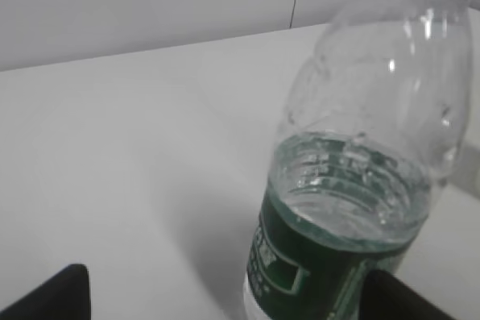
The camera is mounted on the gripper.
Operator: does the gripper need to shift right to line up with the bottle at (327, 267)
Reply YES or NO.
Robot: YES
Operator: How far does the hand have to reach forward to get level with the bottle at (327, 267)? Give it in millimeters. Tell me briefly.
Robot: The approach depth from the fingertips to the bottle at (327, 267) is about 13 mm.
